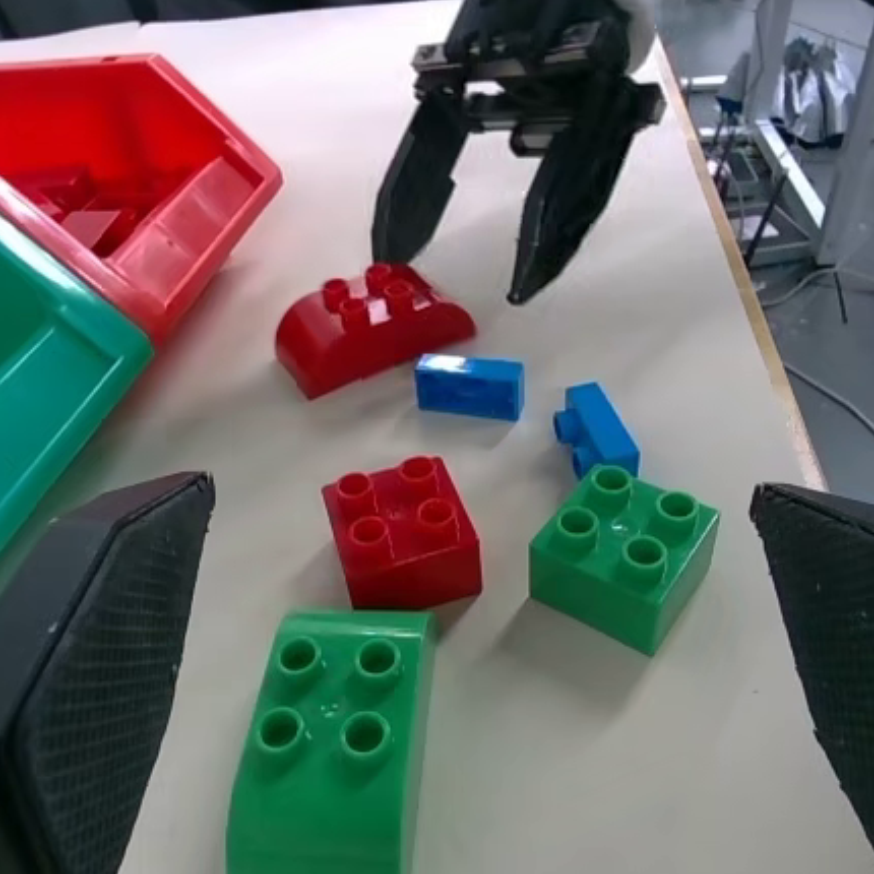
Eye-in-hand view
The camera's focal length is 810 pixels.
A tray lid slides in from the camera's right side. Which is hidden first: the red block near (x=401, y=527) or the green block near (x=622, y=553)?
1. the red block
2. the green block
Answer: 2
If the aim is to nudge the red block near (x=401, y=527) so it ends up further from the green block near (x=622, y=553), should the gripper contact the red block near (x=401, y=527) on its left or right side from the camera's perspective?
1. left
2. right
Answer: 2
